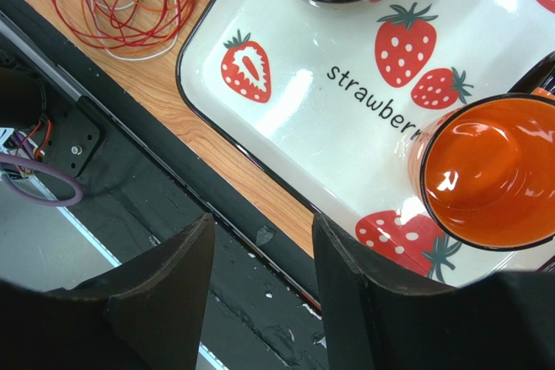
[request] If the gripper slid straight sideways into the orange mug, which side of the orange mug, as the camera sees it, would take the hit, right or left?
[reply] left
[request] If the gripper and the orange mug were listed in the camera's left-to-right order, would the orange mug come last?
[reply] yes
